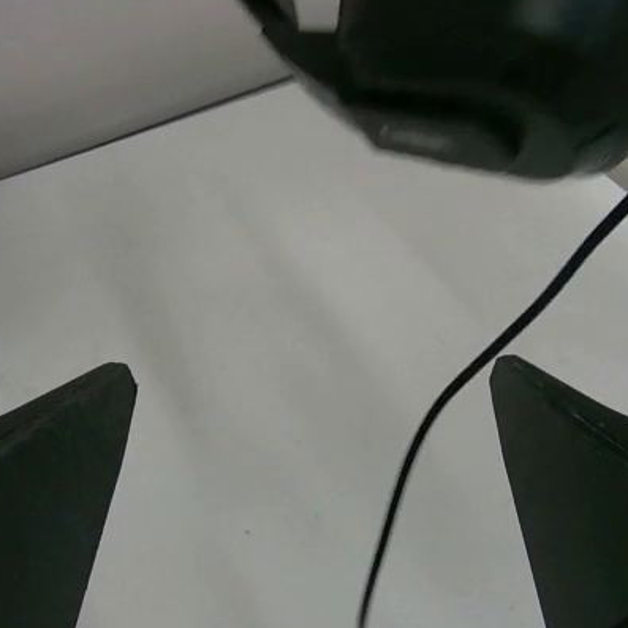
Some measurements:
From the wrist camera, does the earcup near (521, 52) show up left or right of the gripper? Right.
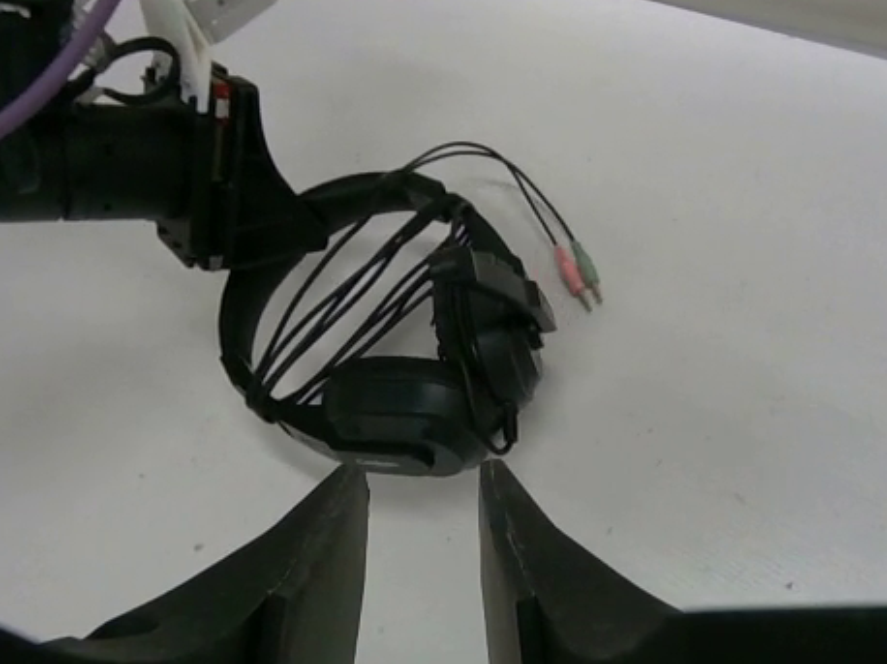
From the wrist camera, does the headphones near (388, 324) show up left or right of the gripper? Left.
